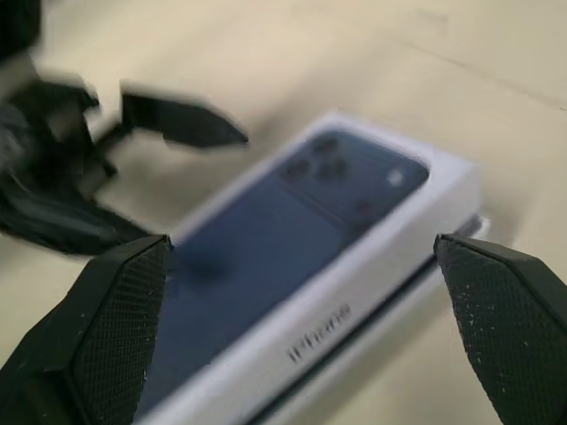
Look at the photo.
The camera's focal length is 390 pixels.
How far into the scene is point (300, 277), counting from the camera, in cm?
14.7
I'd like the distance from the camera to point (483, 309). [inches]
3.3
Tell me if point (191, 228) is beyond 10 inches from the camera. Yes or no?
No
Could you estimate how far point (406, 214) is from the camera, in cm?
15.2
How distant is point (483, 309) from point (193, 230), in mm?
132
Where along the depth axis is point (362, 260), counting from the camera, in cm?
14.6
